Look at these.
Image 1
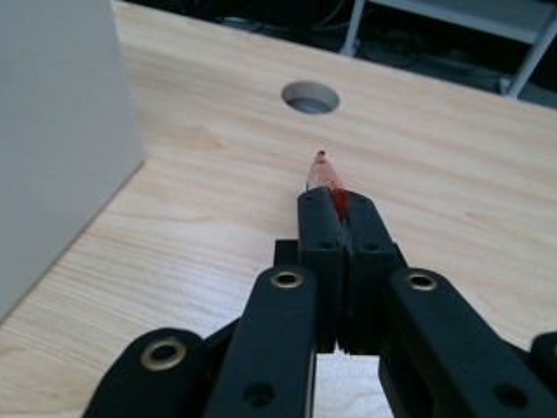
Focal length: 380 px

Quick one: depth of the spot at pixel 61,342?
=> about 17.4 centimetres
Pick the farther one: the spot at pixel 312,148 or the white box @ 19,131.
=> the spot at pixel 312,148
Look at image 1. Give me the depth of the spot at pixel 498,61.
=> about 180.1 centimetres
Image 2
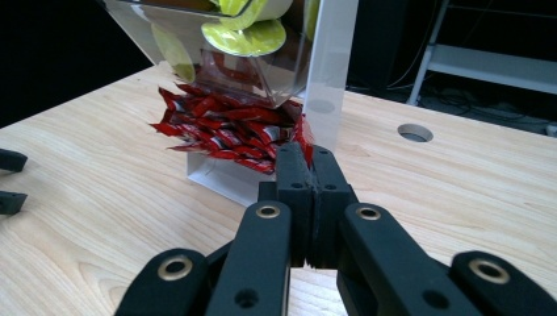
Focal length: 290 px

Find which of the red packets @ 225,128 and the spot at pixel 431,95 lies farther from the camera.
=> the spot at pixel 431,95
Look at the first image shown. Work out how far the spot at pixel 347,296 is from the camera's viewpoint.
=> about 8.2 centimetres
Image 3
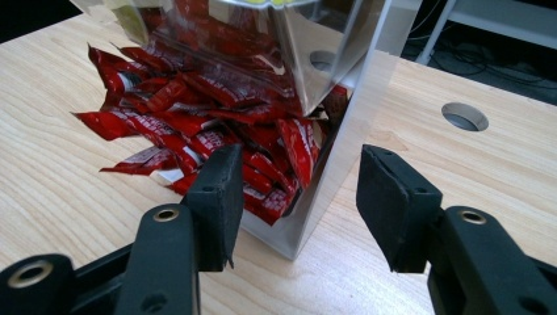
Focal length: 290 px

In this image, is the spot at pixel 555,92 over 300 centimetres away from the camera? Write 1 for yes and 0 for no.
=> 0
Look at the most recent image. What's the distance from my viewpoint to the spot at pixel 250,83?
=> about 11.3 centimetres
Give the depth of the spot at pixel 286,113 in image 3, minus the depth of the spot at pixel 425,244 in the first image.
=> -10.5 centimetres
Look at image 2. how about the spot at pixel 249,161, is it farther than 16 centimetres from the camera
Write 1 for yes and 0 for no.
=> 1
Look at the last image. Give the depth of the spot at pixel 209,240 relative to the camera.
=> about 7.6 centimetres
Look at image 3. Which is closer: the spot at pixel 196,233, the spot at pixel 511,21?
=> the spot at pixel 196,233
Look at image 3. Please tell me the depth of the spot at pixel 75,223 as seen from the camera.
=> about 21.4 centimetres
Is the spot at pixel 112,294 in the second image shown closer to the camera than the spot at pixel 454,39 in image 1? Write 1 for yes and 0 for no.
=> 1
